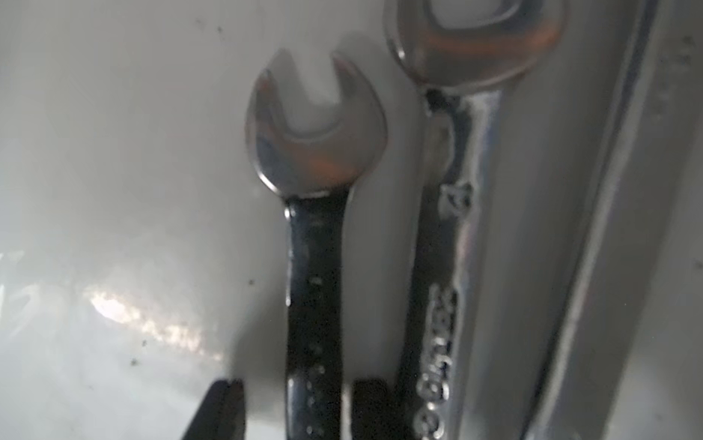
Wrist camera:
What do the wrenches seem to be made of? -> Shiny metal
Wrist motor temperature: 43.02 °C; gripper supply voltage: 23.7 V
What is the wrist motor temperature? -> The wrist motor temperature is 43.02 °C.
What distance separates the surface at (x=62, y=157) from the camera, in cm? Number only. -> 8.4
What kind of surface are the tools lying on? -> They are lying on a pale, shiny surface with a few dark specks.
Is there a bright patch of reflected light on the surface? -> Yes, there is a bright reflection on the left side of the surface.
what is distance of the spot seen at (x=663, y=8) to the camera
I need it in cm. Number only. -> 8.1
